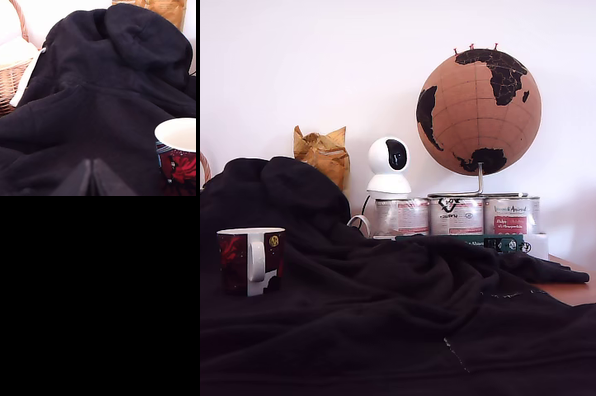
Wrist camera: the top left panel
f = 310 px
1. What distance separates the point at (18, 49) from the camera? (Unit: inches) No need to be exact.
25
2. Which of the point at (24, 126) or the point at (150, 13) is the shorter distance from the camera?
point at (24, 126)
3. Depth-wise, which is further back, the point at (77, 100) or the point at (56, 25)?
point at (56, 25)
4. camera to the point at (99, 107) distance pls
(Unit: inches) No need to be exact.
20
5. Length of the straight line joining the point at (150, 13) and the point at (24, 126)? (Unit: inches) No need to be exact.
12
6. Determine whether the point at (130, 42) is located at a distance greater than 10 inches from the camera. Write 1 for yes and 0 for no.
1
